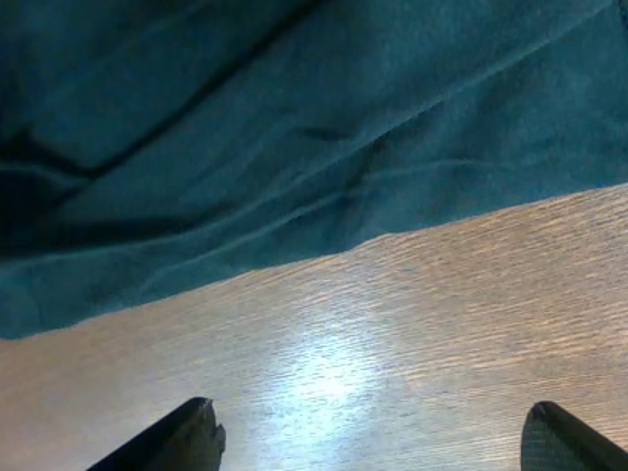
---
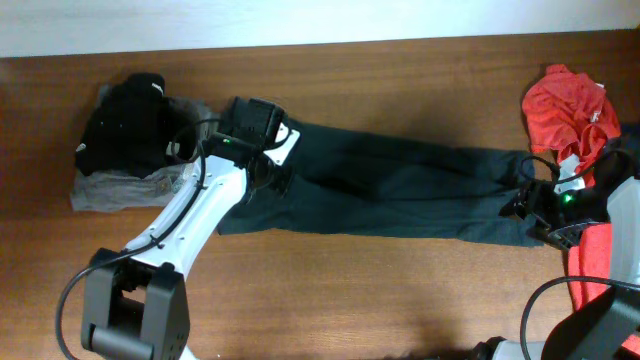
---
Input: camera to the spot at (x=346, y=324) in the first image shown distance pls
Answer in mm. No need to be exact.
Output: 263 mm
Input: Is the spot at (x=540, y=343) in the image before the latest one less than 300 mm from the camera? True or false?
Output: true
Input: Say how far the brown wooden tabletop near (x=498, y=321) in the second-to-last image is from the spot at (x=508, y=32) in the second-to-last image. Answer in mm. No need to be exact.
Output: 124 mm
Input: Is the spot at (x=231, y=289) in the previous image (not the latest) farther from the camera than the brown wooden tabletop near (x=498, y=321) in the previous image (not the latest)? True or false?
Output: true
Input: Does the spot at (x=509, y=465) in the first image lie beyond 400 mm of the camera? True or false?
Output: false
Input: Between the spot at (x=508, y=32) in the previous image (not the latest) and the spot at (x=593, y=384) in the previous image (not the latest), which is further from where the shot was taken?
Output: the spot at (x=593, y=384) in the previous image (not the latest)
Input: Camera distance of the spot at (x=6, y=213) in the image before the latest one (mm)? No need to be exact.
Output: 344 mm
